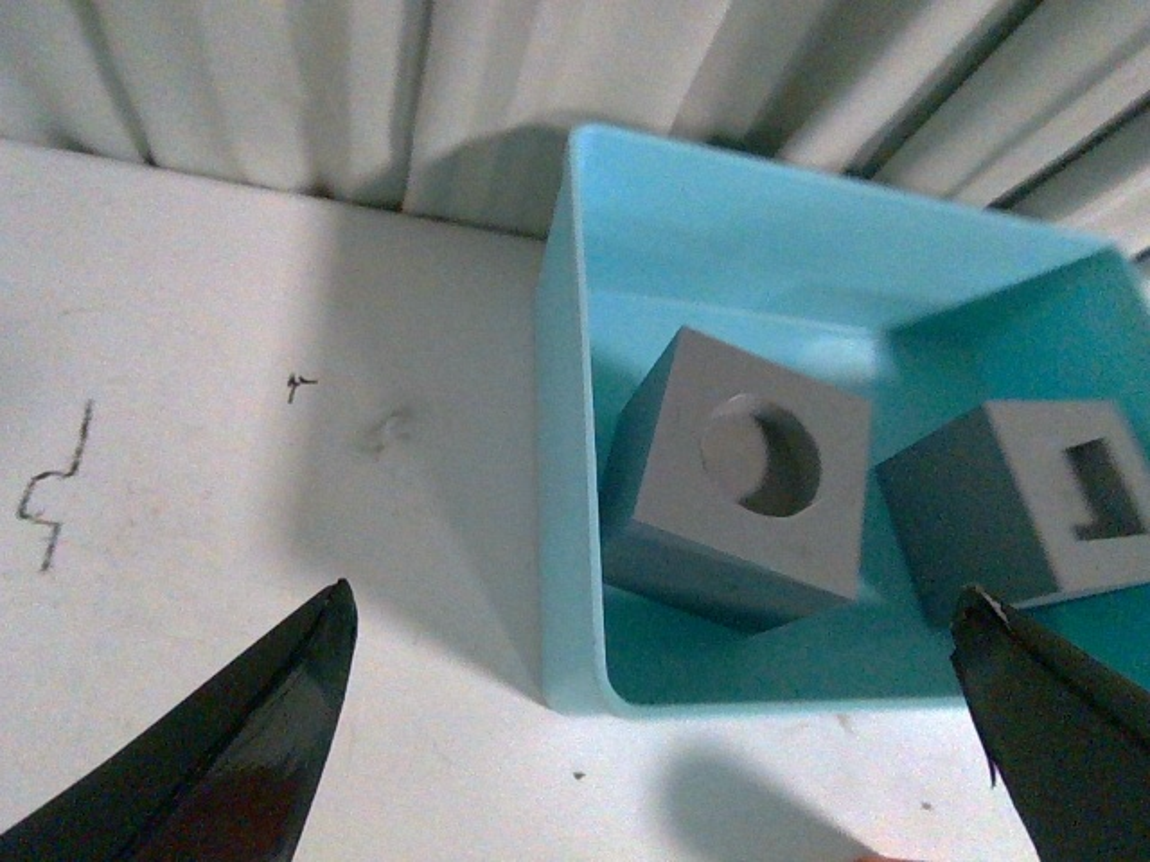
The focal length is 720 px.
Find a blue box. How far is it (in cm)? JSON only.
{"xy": [928, 306], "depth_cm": 42.3}
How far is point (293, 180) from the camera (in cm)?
36.1
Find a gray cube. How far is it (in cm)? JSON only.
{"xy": [732, 494], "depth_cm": 27.0}
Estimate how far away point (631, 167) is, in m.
0.318
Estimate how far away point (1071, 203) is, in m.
0.365
